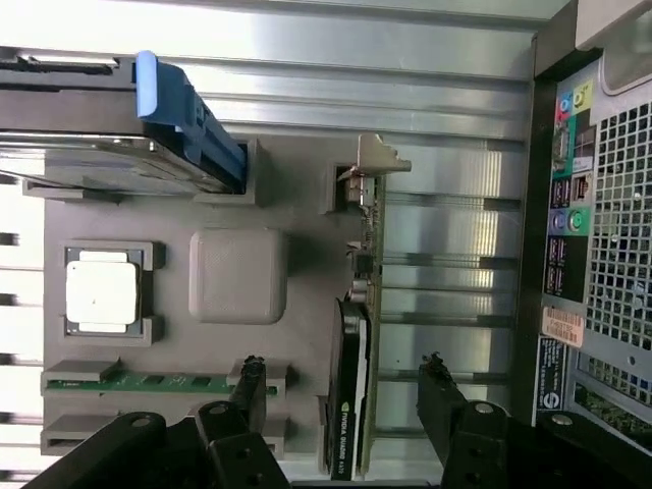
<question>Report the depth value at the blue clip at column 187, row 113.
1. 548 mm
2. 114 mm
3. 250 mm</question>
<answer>2.</answer>
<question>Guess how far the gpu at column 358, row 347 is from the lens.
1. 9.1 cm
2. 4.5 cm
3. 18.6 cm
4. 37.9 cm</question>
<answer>3.</answer>
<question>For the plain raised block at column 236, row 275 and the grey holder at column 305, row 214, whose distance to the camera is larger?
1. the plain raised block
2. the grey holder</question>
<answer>2.</answer>
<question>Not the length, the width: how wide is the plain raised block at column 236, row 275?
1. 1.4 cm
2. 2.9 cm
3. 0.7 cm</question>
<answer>2.</answer>
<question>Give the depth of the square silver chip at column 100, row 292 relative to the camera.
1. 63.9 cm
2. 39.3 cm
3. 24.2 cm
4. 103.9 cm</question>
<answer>3.</answer>
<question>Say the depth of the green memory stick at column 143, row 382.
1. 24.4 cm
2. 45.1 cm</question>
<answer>1.</answer>
